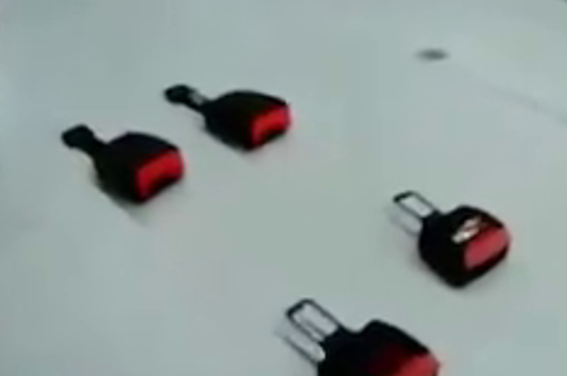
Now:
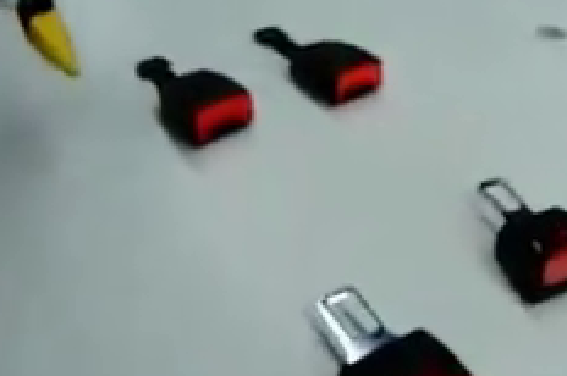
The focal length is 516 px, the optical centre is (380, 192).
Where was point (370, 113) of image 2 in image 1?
[285, 152]
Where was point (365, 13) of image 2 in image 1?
[258, 59]
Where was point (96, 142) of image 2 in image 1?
[42, 211]
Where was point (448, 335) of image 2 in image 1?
[401, 322]
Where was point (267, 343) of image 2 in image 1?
[246, 359]
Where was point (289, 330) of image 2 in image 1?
[262, 345]
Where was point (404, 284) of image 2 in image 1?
[349, 290]
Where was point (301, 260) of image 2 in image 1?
[257, 285]
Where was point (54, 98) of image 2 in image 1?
out of view
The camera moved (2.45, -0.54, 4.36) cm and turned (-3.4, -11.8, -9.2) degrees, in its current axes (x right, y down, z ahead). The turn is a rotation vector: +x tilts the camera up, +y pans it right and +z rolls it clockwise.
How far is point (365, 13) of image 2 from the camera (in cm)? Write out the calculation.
Same point in image 1: (258, 59)
Lens distortion: too large to triangulate
Depth by eye ~ 54.5 cm
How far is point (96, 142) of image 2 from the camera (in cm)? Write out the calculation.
Same point in image 1: (42, 211)
Lens distortion: too large to triangulate
Depth by eye ~ 33.3 cm
